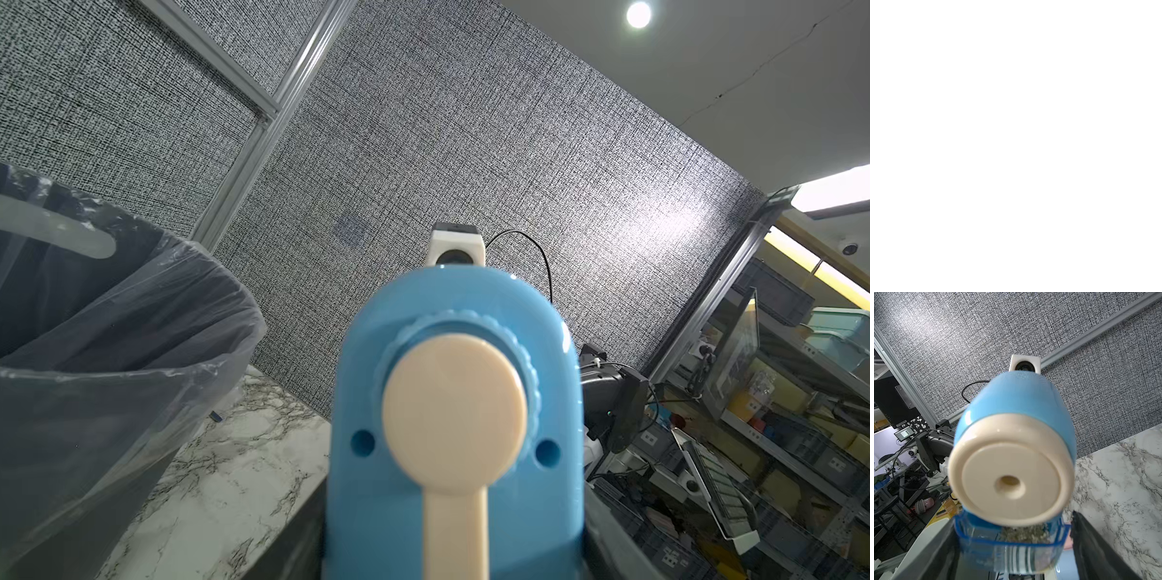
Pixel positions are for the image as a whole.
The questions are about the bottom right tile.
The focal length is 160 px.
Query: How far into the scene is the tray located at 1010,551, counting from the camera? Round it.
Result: Somewhere near 0.08 metres.
